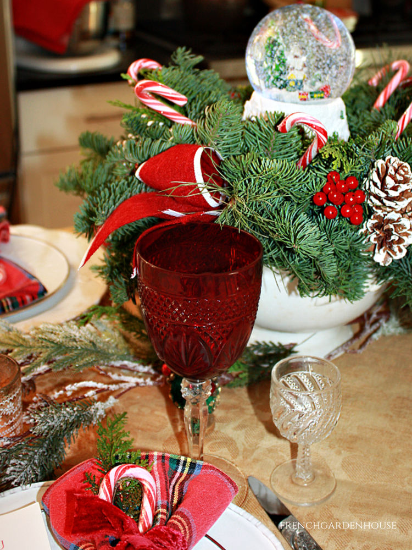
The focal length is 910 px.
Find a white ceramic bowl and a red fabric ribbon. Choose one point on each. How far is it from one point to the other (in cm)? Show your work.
White ceramic bowl: at (305, 308), depth ~ 88.2 cm
Red fabric ribbon: at (172, 191), depth ~ 80.9 cm
Difference across the image ~ 16.6 cm
Depth difference = 88.2 - 80.9 = 7.3 cm
Total distance = sqrt(difference across the image**2 + depth difference**2) = sqrt(16.6**2 + 7.3**2) = 18.1 cm
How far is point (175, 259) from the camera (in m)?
0.774
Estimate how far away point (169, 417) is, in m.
0.870
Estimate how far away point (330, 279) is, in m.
0.818
